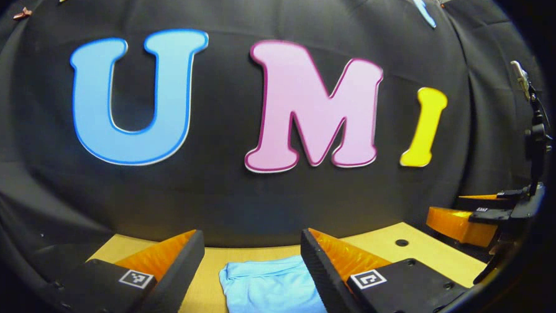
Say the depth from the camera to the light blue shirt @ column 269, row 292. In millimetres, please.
360 millimeters
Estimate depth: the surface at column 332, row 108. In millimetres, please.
416 millimeters
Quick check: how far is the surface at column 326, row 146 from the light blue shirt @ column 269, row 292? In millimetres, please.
403 millimeters
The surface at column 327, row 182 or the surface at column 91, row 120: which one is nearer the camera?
the surface at column 91, row 120
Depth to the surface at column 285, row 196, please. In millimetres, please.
458 millimeters
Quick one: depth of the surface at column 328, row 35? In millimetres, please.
374 millimeters
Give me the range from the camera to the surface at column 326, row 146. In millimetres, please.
436 millimeters
